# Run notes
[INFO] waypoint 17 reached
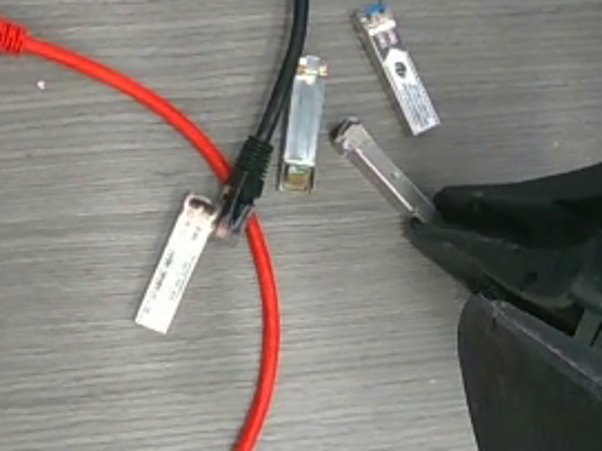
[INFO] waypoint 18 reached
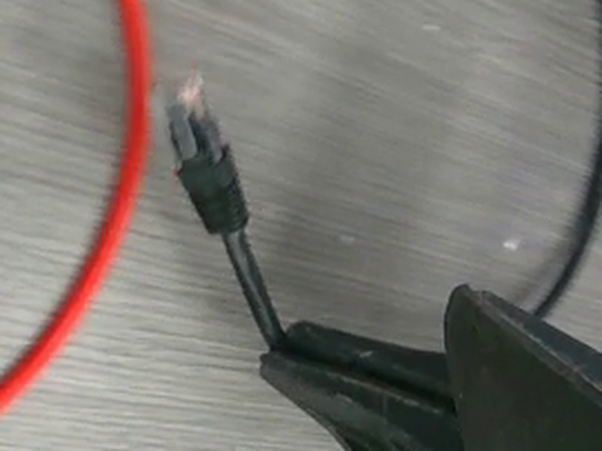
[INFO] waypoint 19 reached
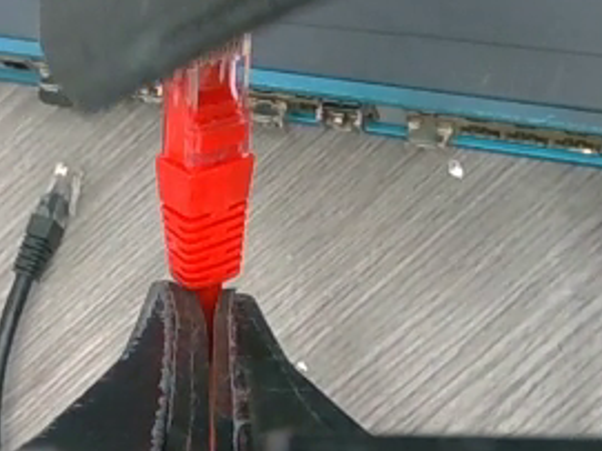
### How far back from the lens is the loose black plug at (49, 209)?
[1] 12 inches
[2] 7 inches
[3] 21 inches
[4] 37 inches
1

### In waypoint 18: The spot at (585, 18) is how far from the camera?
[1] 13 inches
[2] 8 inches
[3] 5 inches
1

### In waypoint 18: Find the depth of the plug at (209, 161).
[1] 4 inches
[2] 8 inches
2

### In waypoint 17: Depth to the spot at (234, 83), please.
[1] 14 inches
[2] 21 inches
1

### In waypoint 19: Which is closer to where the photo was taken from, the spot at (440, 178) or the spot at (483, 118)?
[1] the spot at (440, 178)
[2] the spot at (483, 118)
2

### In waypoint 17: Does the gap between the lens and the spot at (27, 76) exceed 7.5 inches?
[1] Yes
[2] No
1

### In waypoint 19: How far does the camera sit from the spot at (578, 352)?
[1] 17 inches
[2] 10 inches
2

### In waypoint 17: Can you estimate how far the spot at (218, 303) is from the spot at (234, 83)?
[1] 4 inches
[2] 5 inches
1

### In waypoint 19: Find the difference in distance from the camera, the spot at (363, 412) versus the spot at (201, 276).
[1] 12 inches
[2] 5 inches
2

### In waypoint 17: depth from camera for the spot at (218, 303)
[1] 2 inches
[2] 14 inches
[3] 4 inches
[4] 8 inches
2

